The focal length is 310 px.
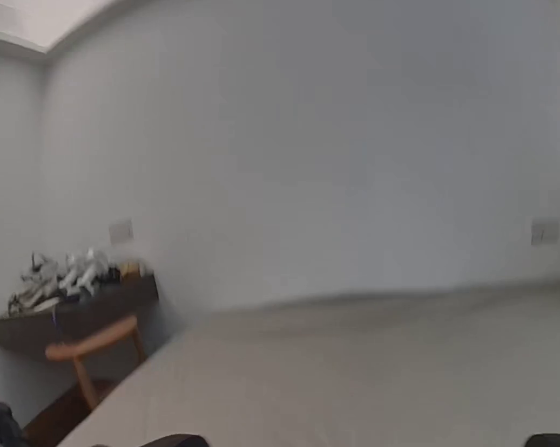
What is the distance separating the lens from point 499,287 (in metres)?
1.161

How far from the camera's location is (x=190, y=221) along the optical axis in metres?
1.519

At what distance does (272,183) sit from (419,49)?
93.5 cm

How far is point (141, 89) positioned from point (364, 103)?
119.8 centimetres

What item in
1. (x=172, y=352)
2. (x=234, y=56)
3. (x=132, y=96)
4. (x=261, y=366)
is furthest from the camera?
(x=132, y=96)

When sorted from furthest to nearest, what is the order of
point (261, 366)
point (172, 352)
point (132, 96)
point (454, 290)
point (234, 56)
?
1. point (132, 96)
2. point (234, 56)
3. point (454, 290)
4. point (172, 352)
5. point (261, 366)

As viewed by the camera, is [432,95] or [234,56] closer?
[432,95]

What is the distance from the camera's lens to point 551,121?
1.073 m

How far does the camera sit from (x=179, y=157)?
4.995ft

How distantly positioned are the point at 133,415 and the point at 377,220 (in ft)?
3.843

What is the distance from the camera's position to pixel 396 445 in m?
0.422

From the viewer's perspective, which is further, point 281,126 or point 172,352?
point 281,126

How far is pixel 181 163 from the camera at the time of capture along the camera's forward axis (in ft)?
4.984

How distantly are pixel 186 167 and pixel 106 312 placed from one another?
759 millimetres

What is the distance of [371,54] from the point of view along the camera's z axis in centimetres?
128.7

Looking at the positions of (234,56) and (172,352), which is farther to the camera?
(234,56)

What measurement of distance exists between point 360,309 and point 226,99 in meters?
1.165

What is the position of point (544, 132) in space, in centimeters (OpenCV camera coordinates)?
(121.5, -53.7, 108.6)

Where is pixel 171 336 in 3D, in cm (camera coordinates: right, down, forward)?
(-62.8, 58.0, 158.7)

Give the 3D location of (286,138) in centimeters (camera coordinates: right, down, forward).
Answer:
(1.6, -38.8, 139.0)

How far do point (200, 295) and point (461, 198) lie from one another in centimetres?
134.2

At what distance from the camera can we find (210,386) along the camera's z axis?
2.565ft

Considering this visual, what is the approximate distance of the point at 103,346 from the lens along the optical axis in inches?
38.53
